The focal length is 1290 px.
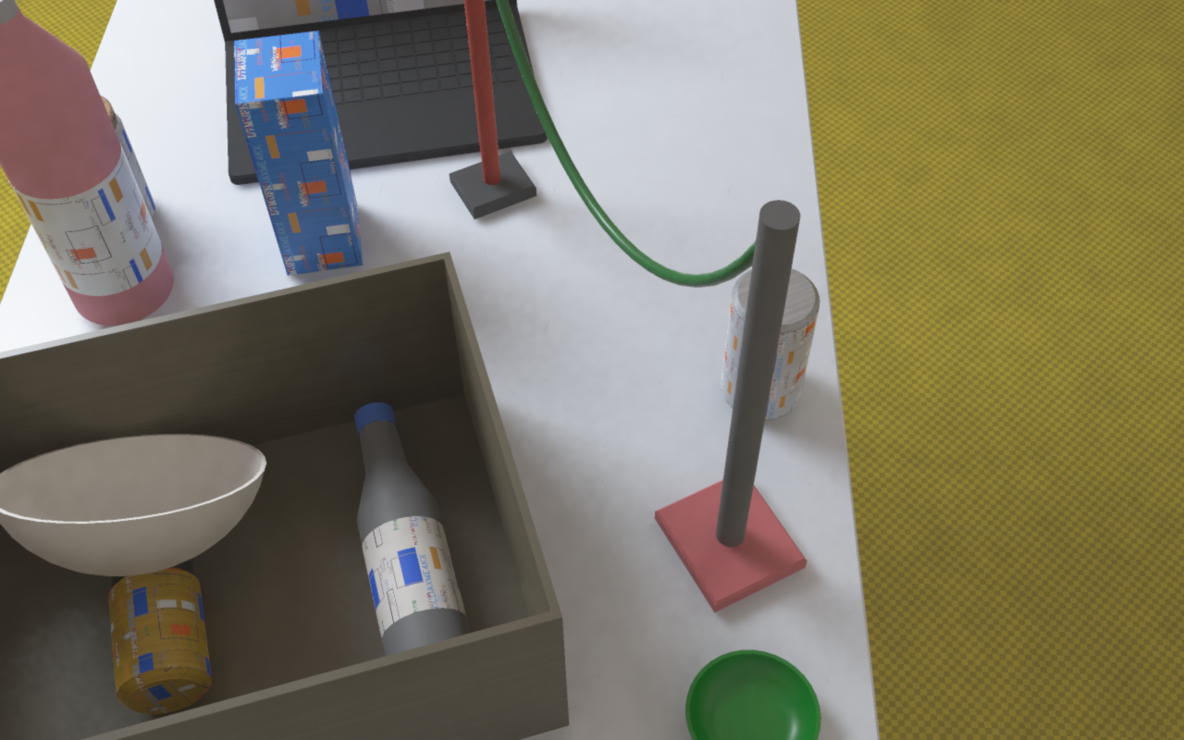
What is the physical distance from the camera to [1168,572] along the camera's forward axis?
1.712m

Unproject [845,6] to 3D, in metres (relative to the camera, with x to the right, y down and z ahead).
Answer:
(0.478, -0.685, 2.424)

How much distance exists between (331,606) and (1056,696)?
3.433 feet

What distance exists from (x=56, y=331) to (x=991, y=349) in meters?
1.347

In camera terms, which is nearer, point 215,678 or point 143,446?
point 215,678

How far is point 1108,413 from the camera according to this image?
1.865m

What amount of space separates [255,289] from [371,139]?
197mm

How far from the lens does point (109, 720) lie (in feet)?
2.937

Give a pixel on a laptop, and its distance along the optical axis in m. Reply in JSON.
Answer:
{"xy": [390, 76], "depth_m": 1.278}

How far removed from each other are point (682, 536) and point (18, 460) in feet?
1.638

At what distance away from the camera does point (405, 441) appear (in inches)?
40.60

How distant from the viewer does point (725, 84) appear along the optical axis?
4.219ft

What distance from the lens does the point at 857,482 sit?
5.905 feet

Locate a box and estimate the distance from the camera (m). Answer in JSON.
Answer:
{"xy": [298, 151], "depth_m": 1.028}

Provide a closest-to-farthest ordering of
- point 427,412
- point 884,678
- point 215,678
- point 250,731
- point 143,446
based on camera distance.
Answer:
point 250,731
point 215,678
point 143,446
point 427,412
point 884,678

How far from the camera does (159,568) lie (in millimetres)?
858

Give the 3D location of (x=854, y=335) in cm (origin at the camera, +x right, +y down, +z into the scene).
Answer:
(39.8, -5.3, 195.5)

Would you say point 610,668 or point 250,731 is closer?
point 250,731

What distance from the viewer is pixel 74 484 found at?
0.942 meters
